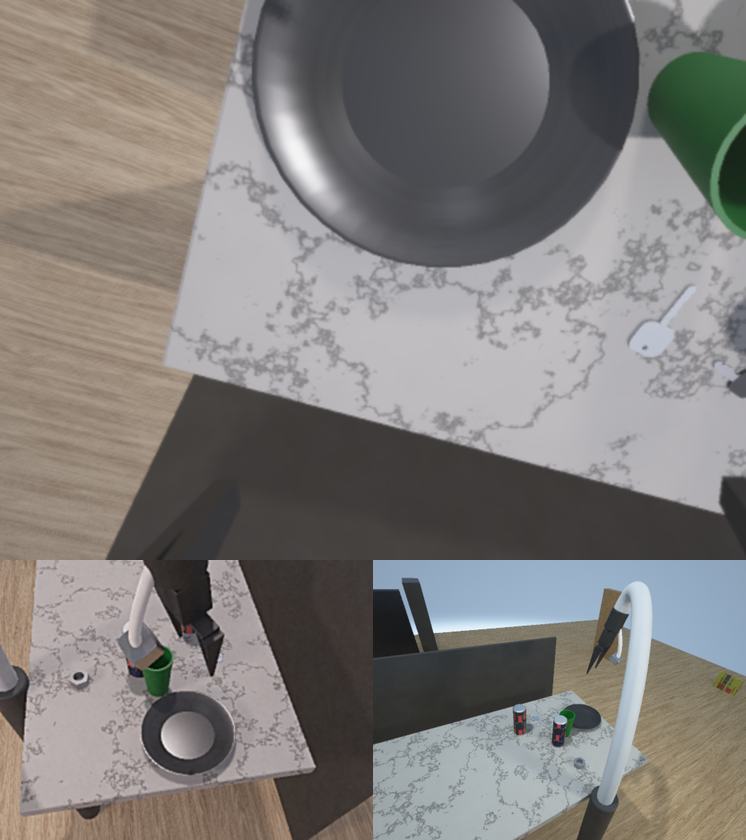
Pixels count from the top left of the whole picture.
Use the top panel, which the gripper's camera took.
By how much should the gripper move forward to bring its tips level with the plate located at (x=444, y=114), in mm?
257 millimetres in the pointing direction.
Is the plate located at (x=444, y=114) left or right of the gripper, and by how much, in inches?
From here, 0.6 inches left.
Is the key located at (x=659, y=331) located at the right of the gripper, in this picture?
Yes.
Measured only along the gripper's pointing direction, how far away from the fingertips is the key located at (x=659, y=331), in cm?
30.2 centimetres forward.
